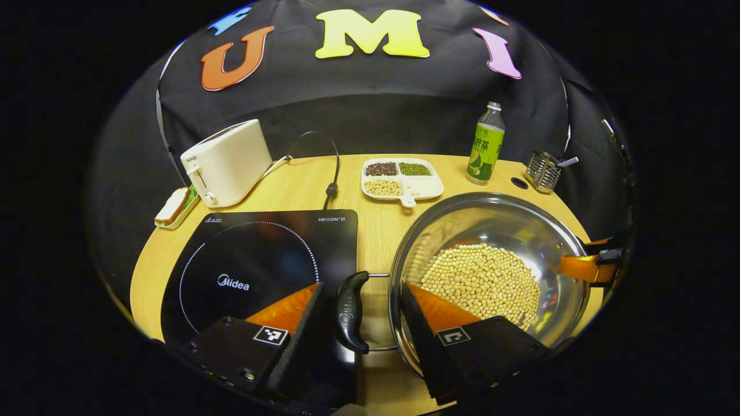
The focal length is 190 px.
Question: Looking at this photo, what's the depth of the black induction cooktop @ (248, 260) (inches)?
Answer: Around 6.4in

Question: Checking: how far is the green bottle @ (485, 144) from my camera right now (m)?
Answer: Around 0.272m

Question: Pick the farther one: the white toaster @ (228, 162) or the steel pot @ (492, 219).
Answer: The white toaster

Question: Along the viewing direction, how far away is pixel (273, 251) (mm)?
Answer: Around 174mm

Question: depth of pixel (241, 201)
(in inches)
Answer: Around 13.1in

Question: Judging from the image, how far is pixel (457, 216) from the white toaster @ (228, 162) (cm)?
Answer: Around 39.3cm

